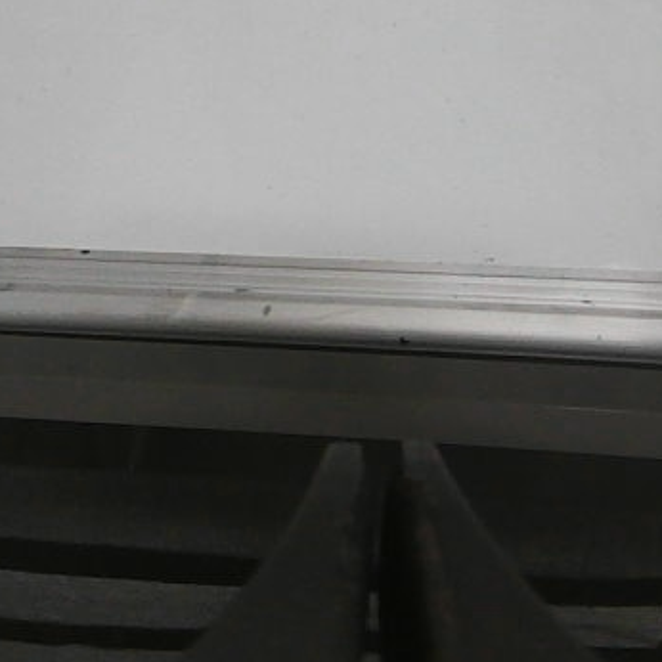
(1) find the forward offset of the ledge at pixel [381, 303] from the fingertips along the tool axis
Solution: approx. 10.9 centimeters
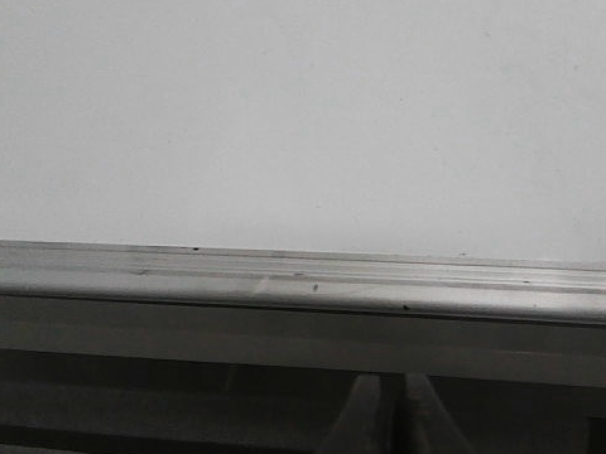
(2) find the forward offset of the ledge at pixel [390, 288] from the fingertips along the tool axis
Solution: approx. 10.8 centimeters
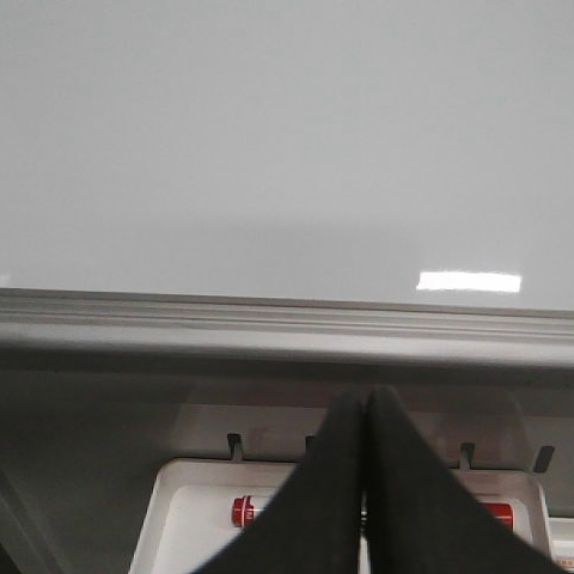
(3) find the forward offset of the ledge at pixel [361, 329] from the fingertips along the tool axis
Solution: approx. 8.2 centimeters
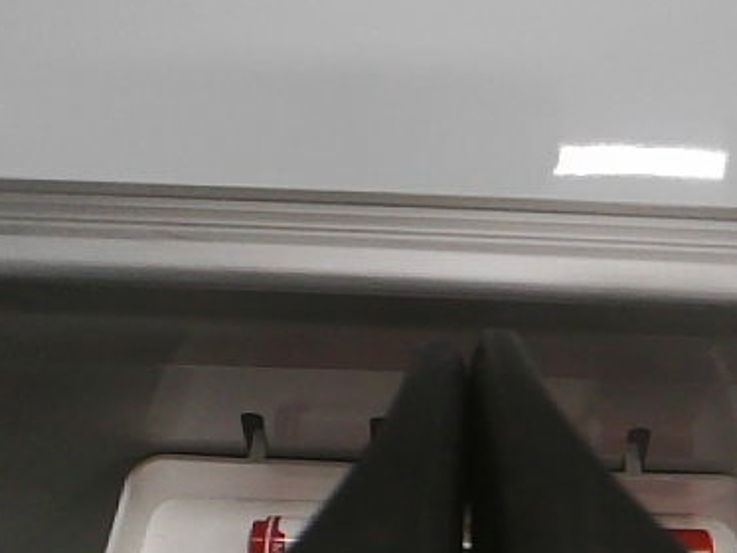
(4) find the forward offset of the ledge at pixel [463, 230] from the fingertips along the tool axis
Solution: approx. 8.3 centimeters
